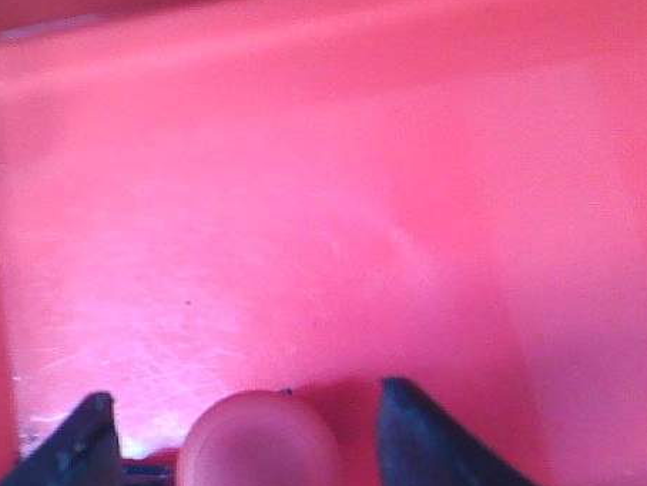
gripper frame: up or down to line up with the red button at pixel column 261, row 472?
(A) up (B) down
(B)

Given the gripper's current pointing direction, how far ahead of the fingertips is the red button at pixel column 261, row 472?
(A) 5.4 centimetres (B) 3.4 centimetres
(B)

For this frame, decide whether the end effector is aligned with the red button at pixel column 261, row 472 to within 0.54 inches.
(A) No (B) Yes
(A)

